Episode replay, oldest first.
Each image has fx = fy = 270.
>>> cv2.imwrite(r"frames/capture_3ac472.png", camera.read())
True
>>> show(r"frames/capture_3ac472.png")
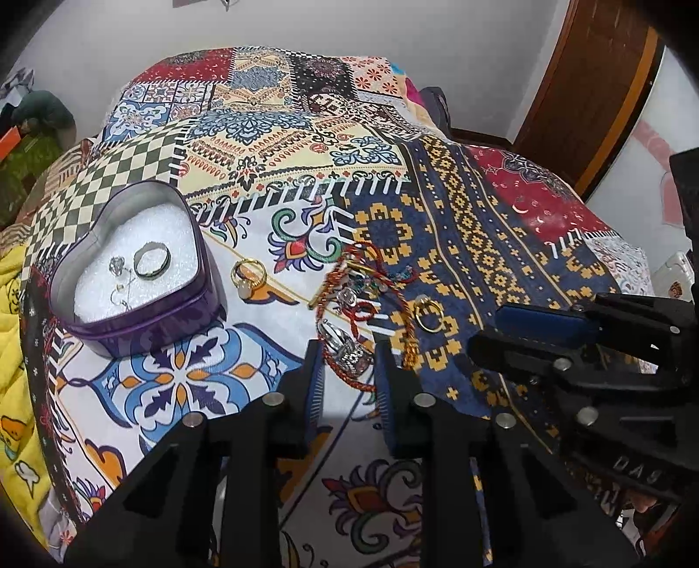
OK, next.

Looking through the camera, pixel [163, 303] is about 8.9 centimeters away.
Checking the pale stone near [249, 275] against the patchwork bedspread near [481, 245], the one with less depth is the pale stone.
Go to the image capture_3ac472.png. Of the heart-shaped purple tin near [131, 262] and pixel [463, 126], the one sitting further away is pixel [463, 126].
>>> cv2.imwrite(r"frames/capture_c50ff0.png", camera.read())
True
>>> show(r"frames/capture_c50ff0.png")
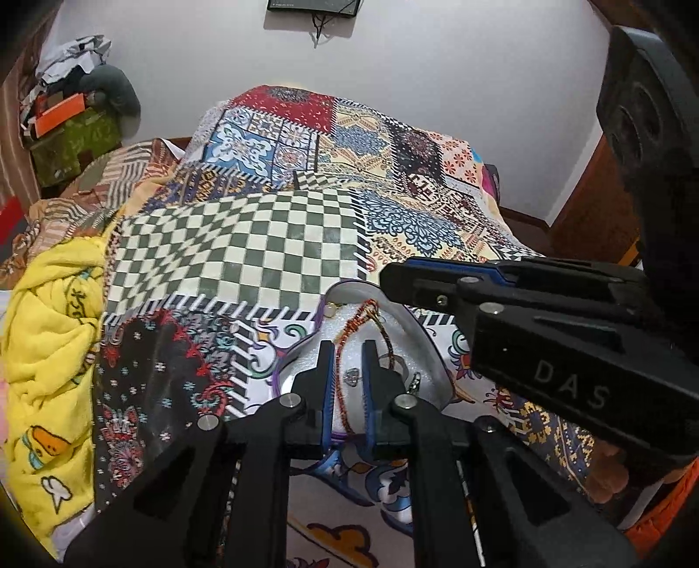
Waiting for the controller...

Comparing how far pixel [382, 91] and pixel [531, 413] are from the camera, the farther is pixel [382, 91].
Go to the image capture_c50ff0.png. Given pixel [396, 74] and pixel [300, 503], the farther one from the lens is pixel [396, 74].
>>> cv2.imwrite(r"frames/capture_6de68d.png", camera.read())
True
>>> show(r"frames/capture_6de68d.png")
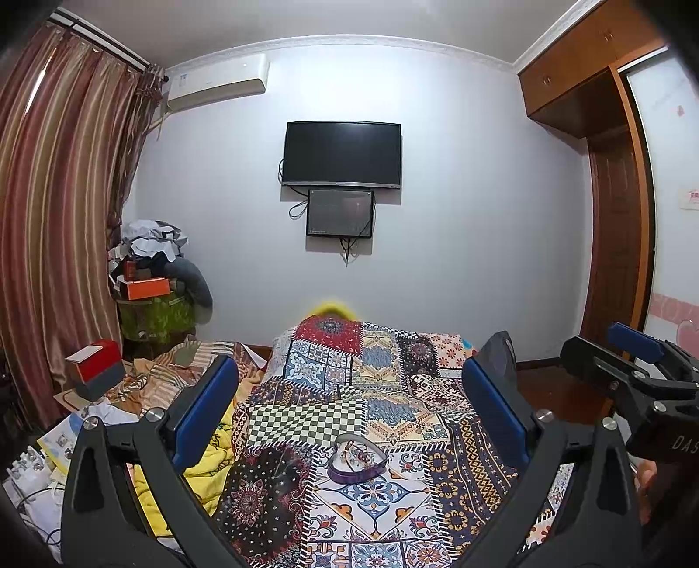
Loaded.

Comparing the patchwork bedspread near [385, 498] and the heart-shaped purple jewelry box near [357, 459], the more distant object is the heart-shaped purple jewelry box.
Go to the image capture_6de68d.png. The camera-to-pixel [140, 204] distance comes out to 162.3 centimeters.
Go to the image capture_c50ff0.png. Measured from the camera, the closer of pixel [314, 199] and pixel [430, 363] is pixel [430, 363].
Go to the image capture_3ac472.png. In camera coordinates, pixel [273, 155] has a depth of 16.7 centimeters.
